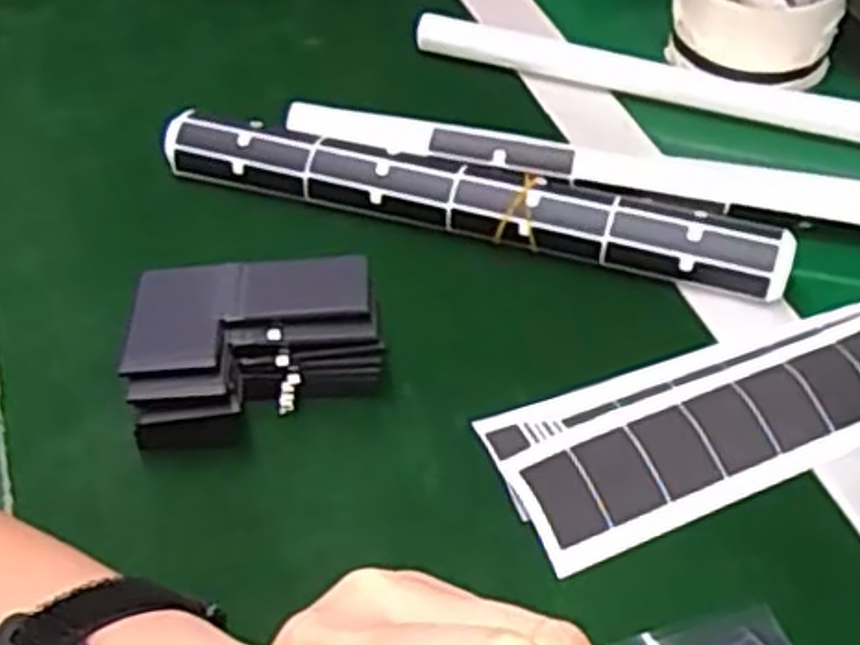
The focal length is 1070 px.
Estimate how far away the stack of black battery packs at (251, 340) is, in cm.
43.2
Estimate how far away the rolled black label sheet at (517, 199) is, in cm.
50.0
